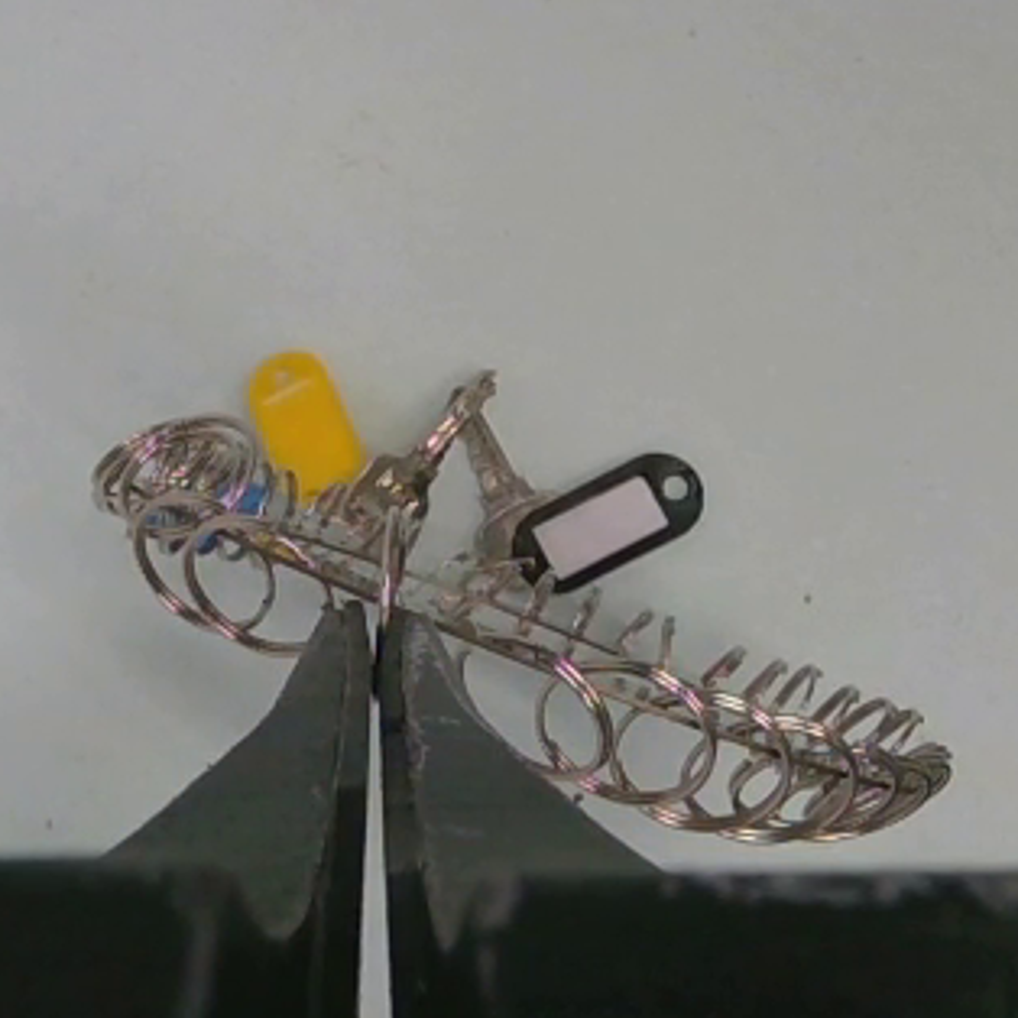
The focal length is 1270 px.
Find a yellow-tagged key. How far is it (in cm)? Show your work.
Pixel: (303, 426)
Opposite edges: (264, 438), (342, 405)
Apparent size = √((342 - 264)² + (438 - 405)²) = 85 px
Actual size ≈ 2.1 cm
Depth = focal length · actual size / apparent size = 1270 · 2.1 / 85 = 31.4 cm
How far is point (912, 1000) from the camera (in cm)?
3.3
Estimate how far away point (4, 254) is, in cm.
34.6
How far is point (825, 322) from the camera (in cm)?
30.4
